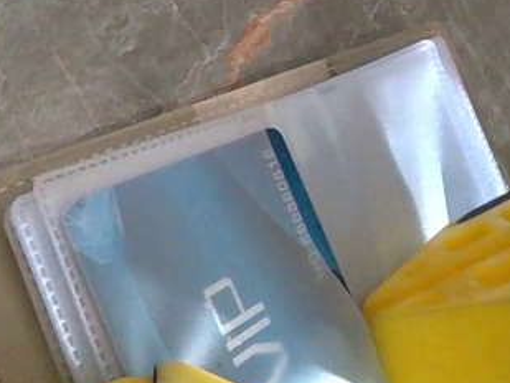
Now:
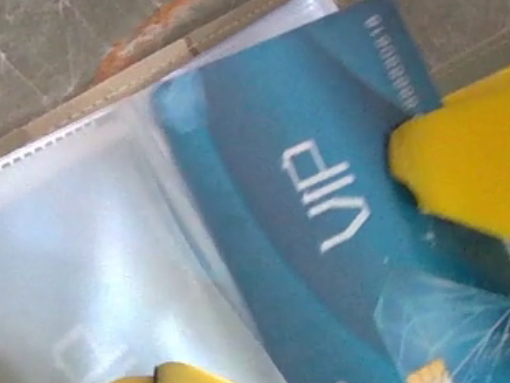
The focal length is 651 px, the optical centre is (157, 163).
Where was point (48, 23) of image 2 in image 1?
out of view
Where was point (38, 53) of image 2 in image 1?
[201, 9]
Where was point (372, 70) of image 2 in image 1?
moved
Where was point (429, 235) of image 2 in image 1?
moved
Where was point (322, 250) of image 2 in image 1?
moved
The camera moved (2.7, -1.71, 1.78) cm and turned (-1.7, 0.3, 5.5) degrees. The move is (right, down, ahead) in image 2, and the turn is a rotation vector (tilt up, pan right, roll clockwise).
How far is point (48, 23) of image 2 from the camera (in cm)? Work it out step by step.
Match in image 1: out of view, so can't triangulate
Depth by eye ≈ 12.2 cm
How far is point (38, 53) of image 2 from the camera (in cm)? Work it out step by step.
Match in image 1: (201, 9)
Lens distortion: small
Corrected for the turn = (201, 9) rotated by (1.7, -0.3, -5.5) degrees = (182, -15)
Disparity in x = 182 − 38 = 144 px
Pixels from centre = 182 − 157 = 25 px
Depth = (focal length × move right − pixels from centre × move ahead) / disparity = (651 × 2.7 − 25 × 1.78) / 144 = (1757.7 − 44.5) / 144 = 1713.2 / 144 = 11.9 cm
